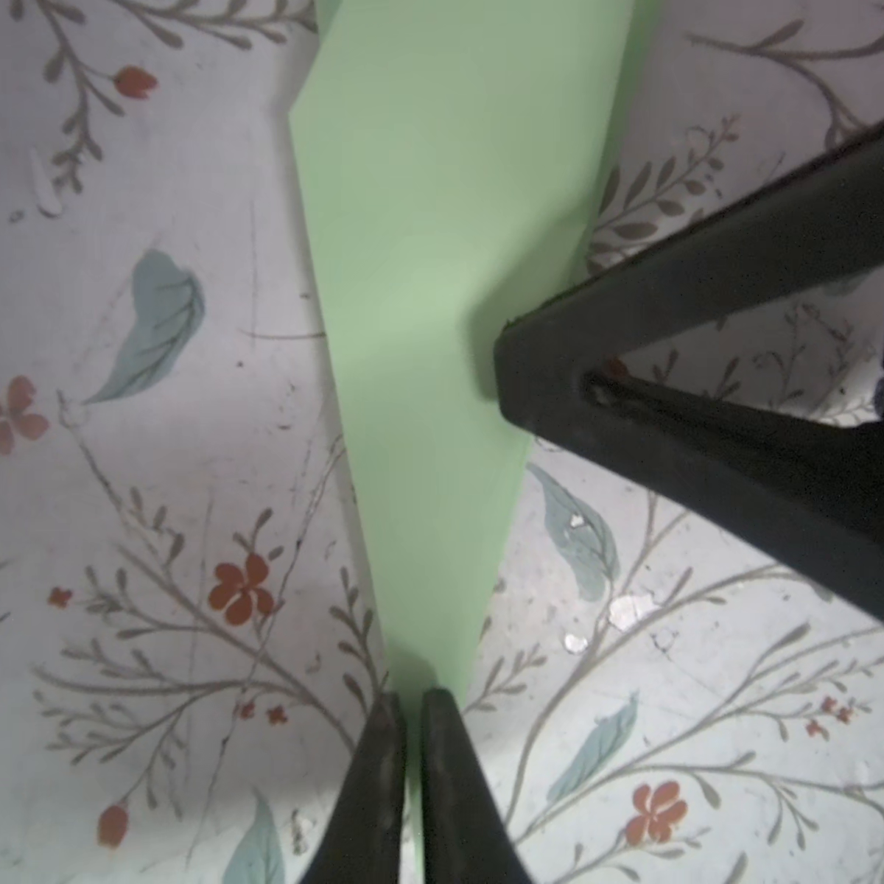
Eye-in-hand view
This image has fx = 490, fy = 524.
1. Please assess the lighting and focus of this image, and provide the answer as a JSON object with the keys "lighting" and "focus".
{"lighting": "dim and uneven, with darker areas towards the edges", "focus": "somewhat soft"}
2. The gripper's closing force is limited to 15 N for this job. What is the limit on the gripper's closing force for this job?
The gripper's closing force is limited to 15 N.
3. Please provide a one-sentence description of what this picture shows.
The picture shows a folded piece of light green paper, resembling a paper plane, above a worn white surface with a floral pattern, with dark gripper parts at the bottom and right of the view.
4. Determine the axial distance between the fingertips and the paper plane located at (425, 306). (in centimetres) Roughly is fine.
3
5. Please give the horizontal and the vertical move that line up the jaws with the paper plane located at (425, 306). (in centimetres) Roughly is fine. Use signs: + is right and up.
[0, 7]
